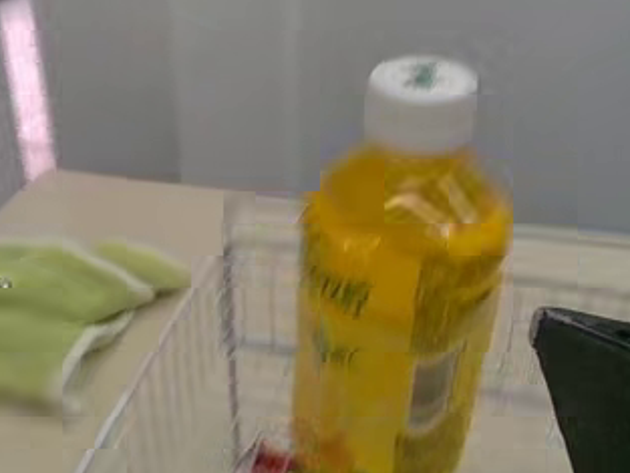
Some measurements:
Along the camera's viewing axis, the spot at (19,409) is 0.541 metres out.
In camera coordinates, the spot at (437,91) has a depth of 0.223 metres.
The image puts the spot at (317,280) at a depth of 0.246 metres.
The 3D distance between the spot at (19,409) and the spot at (457,411) comes to 0.380 metres.
